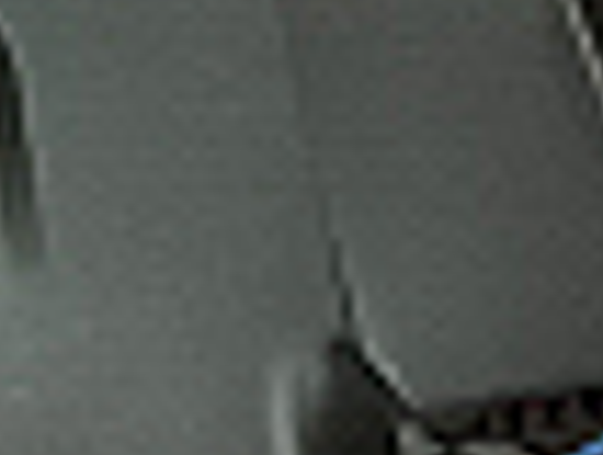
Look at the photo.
Operator: Which is closer to where the photo was taken from, pixel (153, 5) or pixel (62, 437)?
Robot: Pixel (62, 437) is the nearer one.
Operator: What is the true 3D distance from pixel (449, 392) to pixel (153, 5)?
Robot: It's about 22.1 cm.
Operator: So how far away from us is pixel (119, 85) in this picture?
Robot: 44.1 cm, roughly.
Operator: farther from camera: pixel (335, 426) or pixel (347, 73)?
Robot: Pixel (347, 73) lies farther out.
Operator: Identify the one closer to the camera: pixel (449, 392) or pixel (51, 278).
Robot: Should be pixel (51, 278).
